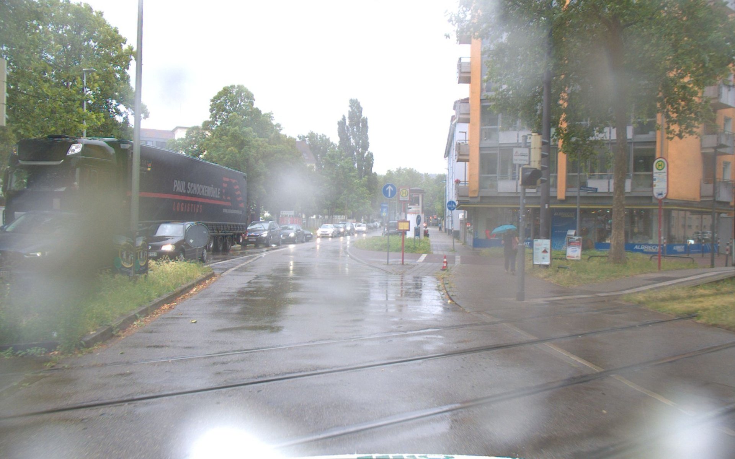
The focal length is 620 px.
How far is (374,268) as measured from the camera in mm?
24974

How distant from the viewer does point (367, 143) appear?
24.8m

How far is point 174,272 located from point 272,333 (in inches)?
213

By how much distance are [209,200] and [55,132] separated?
29.0 ft

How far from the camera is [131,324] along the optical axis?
8.92m

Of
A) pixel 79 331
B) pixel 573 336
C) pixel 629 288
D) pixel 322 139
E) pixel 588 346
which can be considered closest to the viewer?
pixel 79 331

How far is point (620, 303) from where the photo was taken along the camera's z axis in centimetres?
1345

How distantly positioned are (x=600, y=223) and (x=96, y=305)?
31873 millimetres

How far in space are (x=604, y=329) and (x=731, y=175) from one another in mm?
36420

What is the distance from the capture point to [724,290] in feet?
54.6

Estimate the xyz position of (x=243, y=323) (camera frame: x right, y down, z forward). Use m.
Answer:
(-2.03, 1.45, 9.63)

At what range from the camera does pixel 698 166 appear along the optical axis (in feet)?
121

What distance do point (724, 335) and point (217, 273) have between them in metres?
12.8

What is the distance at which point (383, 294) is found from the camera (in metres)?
24.9

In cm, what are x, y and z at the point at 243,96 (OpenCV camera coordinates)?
(-1422, -1346, 6769)

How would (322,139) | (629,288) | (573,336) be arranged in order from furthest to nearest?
(322,139) > (629,288) > (573,336)

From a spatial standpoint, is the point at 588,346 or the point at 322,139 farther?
the point at 322,139

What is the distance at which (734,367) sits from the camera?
724 cm

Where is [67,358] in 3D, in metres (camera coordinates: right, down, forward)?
(-3.45, 1.43, 6.98)

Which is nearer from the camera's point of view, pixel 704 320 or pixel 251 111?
pixel 704 320

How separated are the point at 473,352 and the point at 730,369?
2.94m

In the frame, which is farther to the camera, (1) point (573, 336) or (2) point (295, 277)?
(2) point (295, 277)

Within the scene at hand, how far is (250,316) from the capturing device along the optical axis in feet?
33.7
